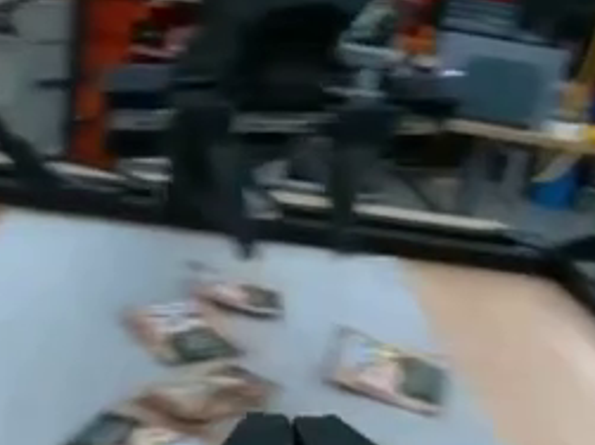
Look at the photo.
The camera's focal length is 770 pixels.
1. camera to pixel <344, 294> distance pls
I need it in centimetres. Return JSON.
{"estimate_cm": 64.6}
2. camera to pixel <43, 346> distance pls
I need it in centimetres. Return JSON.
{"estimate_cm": 46.2}
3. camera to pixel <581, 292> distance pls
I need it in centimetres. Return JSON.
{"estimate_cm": 74.1}
